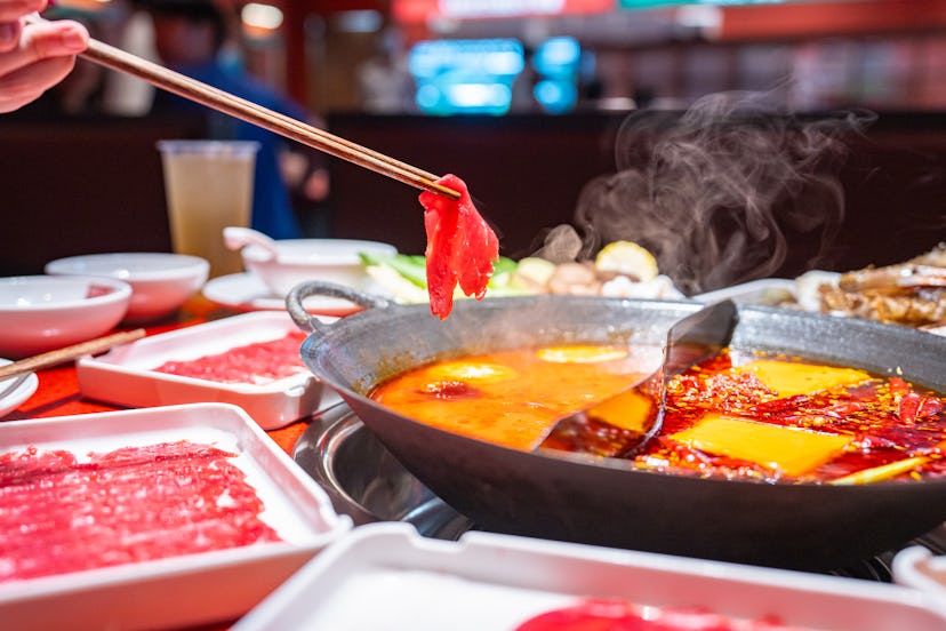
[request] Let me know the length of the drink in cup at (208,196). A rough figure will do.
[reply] About 0.13 m
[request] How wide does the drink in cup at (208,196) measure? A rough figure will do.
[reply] About 0.08 m
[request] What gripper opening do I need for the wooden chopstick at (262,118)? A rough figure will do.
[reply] About 0.01 m
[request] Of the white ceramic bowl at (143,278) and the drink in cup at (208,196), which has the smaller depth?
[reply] The white ceramic bowl
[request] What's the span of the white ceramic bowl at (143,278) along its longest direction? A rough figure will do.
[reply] About 0.12 m
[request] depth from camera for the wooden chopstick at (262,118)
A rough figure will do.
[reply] About 0.54 m
